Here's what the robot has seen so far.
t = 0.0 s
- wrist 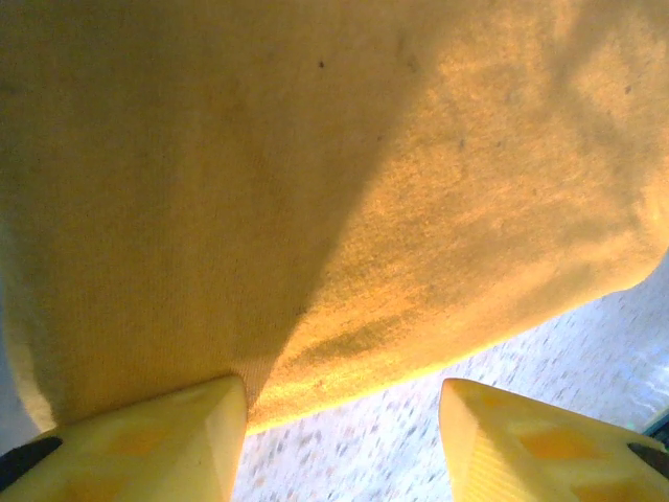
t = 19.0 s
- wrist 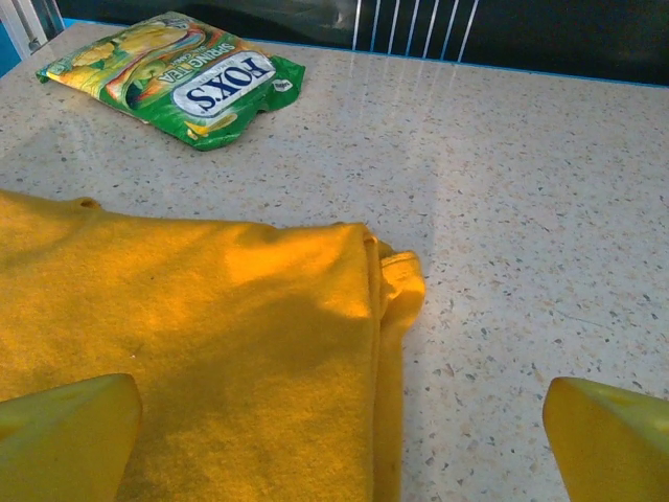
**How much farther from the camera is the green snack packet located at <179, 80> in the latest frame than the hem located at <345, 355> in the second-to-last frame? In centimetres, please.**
18.0 centimeters

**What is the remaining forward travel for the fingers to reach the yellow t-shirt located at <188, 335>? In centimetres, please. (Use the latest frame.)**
5.7 centimeters

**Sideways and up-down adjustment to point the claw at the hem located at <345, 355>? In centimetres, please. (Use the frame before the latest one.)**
Right: 0.1 centimeters, then up: 0.4 centimeters

